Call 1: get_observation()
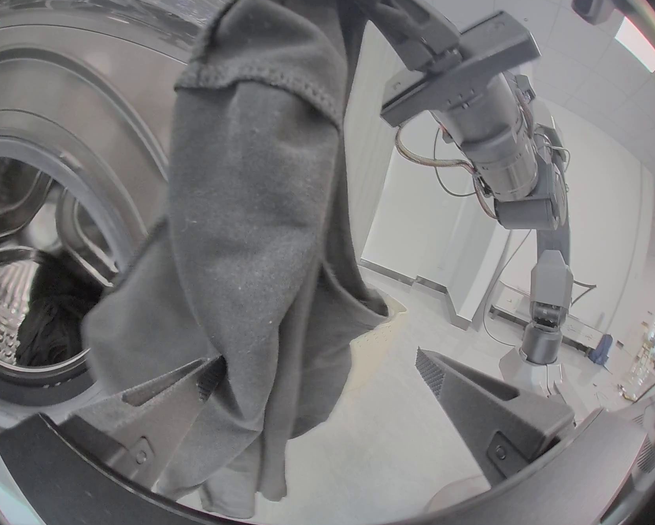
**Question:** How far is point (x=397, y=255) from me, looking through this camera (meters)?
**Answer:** 2.41 metres

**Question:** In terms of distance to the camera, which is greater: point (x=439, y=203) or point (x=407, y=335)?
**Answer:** point (x=439, y=203)

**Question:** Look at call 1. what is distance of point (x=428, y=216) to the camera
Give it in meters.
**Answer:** 2.19 metres

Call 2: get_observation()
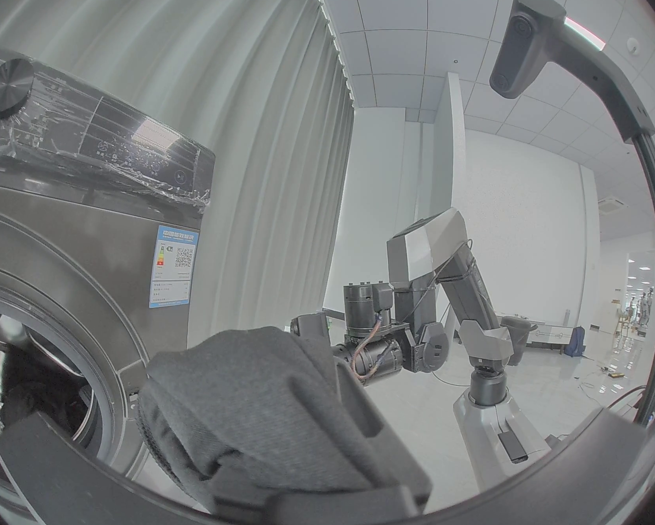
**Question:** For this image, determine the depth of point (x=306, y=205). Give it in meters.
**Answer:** 1.54 metres

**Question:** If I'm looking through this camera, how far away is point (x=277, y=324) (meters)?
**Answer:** 1.48 metres

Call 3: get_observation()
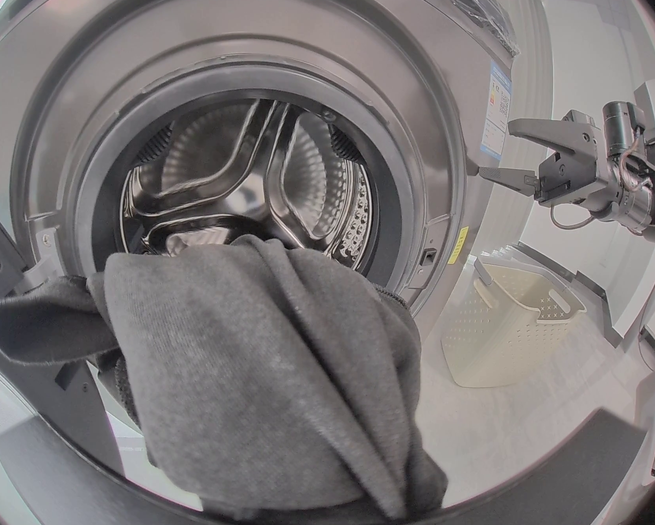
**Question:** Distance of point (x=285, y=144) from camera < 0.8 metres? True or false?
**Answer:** true

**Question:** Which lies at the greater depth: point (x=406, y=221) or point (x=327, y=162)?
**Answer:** point (x=327, y=162)

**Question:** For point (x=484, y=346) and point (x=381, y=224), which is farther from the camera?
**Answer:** point (x=484, y=346)

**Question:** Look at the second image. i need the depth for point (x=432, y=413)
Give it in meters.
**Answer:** 0.89 metres

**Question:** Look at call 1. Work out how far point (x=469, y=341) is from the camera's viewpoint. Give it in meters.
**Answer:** 1.34 metres

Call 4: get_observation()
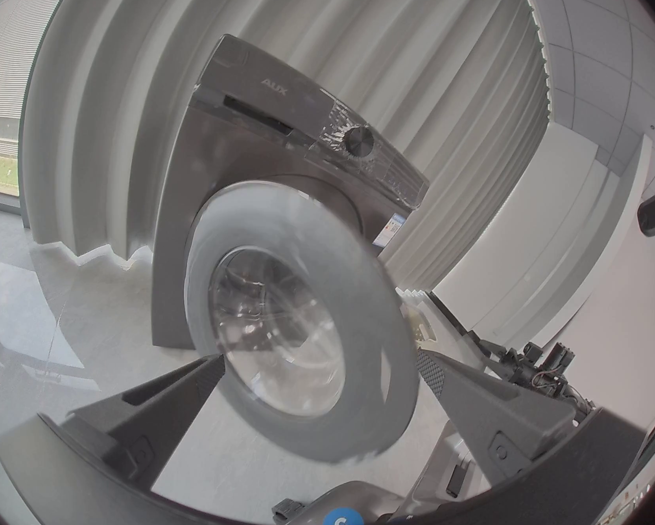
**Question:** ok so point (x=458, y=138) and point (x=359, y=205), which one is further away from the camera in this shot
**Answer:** point (x=458, y=138)

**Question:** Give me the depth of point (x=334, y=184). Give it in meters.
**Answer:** 0.40 metres

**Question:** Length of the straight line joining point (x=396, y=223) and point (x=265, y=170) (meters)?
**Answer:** 0.40 metres

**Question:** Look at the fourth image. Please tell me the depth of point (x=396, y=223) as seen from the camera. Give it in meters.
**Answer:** 0.57 metres

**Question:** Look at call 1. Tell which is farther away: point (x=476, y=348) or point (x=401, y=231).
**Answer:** point (x=401, y=231)

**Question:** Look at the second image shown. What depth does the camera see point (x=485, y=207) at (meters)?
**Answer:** 2.20 metres

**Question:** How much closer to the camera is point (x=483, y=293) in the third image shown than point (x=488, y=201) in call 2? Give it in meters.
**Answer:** 1.70 metres

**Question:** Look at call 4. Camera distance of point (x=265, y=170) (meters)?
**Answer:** 0.33 metres

